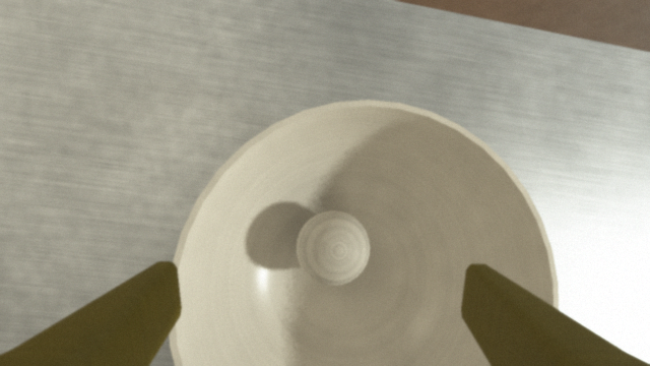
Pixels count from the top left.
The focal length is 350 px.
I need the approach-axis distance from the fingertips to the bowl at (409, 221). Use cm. around 12.9 cm
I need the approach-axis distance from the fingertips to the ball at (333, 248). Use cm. around 8.0 cm
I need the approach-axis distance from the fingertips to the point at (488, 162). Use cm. around 8.7 cm
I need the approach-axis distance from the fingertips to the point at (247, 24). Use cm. around 17.3 cm
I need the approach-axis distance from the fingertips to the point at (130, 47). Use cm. around 15.7 cm
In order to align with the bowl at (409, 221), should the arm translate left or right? right
